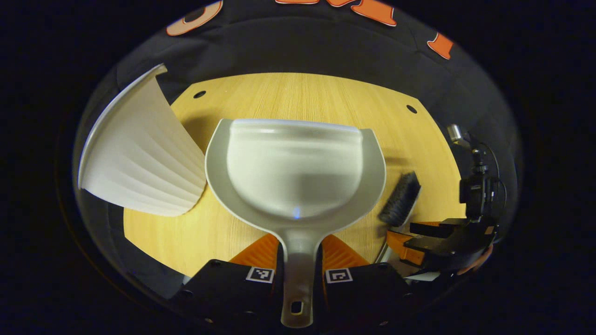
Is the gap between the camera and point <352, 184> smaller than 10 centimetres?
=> No
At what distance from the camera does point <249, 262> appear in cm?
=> 7.9
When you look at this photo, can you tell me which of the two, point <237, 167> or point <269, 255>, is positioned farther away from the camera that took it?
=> point <237, 167>
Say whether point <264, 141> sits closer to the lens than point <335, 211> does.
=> No
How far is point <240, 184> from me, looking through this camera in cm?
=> 15.5
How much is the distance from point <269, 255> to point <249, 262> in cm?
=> 1.7
